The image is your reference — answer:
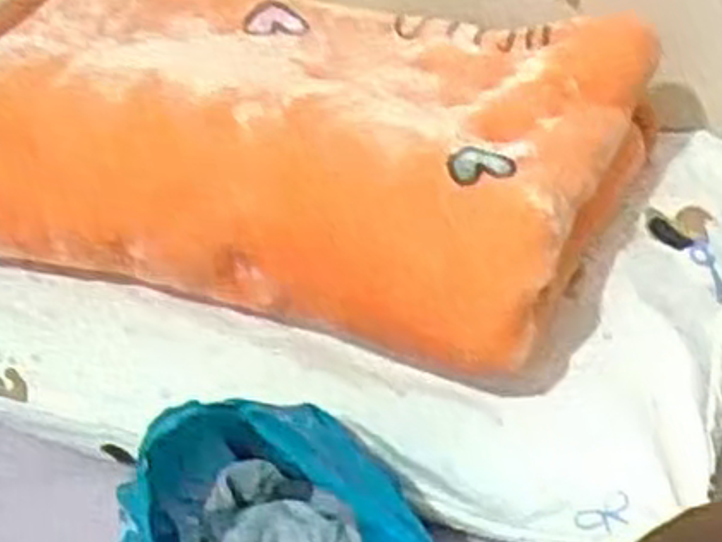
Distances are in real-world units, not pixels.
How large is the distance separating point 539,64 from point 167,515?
375 mm

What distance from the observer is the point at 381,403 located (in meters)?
0.80

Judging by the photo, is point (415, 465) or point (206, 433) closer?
point (206, 433)

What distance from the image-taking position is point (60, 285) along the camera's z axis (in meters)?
0.87

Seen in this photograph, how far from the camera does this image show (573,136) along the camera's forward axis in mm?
780

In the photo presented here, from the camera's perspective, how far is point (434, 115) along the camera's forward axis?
0.80 meters

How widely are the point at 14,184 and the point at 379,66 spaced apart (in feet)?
0.82

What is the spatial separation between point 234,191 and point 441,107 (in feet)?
0.50

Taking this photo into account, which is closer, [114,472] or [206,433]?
[206,433]

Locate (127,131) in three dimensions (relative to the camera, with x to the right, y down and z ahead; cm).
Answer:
(-13.8, -8.3, 76.4)

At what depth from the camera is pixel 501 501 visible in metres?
0.79

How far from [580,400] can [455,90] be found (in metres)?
0.22

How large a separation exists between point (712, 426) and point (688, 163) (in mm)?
208

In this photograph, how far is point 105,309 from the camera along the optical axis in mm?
865

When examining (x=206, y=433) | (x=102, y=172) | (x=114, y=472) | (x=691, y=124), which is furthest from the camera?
(x=691, y=124)

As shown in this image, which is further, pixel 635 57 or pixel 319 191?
pixel 635 57

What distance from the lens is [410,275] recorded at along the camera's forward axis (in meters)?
0.75

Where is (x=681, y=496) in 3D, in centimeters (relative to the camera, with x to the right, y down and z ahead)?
(19.7, 13.9, 77.5)

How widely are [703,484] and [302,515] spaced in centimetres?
25.0

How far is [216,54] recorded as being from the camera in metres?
0.85

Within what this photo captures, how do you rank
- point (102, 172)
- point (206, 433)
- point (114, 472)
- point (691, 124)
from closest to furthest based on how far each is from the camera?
point (206, 433) < point (102, 172) < point (114, 472) < point (691, 124)

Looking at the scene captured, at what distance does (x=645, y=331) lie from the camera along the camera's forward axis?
32.56 inches

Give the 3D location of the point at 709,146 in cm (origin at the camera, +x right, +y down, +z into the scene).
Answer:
(26.4, -9.4, 95.9)
